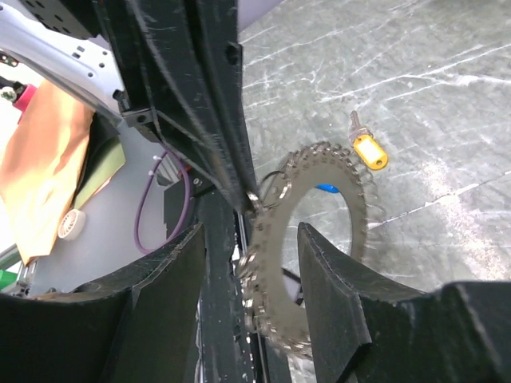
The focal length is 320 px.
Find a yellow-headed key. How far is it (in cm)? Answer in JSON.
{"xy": [368, 149], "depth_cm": 34.2}
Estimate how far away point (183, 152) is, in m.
0.195
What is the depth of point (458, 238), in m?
0.260
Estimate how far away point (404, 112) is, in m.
0.343
